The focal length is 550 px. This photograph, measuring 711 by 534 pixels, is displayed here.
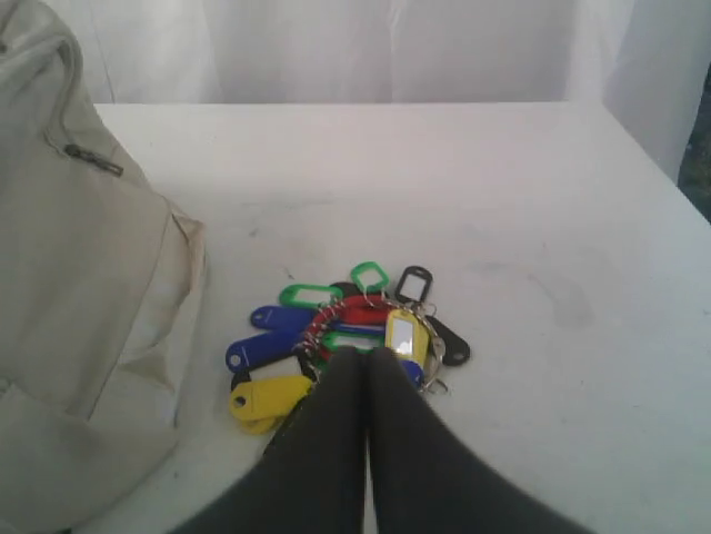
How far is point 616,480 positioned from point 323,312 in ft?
0.62

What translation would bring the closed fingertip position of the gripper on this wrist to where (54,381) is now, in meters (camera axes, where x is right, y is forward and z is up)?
(-0.138, 0.133, -0.030)

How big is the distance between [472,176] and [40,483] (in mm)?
449

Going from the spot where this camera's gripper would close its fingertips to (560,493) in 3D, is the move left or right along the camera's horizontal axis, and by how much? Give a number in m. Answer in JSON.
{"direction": "right", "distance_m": 0.099}

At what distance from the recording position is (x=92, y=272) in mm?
303

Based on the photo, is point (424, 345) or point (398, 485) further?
point (424, 345)

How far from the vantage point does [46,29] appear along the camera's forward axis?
0.848ft

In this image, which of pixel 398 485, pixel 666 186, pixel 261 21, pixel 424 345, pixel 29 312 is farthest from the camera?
pixel 261 21

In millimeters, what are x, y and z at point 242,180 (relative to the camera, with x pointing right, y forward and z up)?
(-114, 561, 62)

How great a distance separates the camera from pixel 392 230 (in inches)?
18.76

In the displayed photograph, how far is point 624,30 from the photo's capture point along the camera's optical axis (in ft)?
2.23

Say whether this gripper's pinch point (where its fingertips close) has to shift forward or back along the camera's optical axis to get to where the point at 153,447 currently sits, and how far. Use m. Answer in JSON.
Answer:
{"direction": "forward", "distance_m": 0.159}

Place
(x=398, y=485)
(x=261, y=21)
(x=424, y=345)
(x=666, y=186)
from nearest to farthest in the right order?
(x=398, y=485), (x=424, y=345), (x=666, y=186), (x=261, y=21)

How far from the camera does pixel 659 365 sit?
1.117 feet

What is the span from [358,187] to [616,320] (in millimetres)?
267

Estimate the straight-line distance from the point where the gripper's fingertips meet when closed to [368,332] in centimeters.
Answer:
23.3

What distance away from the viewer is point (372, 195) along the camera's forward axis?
533 millimetres

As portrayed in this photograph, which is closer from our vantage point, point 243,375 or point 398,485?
point 398,485

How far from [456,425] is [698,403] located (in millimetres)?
141

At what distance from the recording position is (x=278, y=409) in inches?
11.71

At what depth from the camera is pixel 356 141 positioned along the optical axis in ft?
2.12

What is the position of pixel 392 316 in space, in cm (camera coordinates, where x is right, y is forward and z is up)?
(2.5, 34.7, -4.7)

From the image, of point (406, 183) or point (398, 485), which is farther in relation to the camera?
point (406, 183)

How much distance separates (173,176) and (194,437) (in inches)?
13.25

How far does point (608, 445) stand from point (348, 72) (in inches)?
22.51

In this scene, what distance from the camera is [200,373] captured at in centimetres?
33.8

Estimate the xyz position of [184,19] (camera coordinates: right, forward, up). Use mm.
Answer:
(-221, 722, 290)
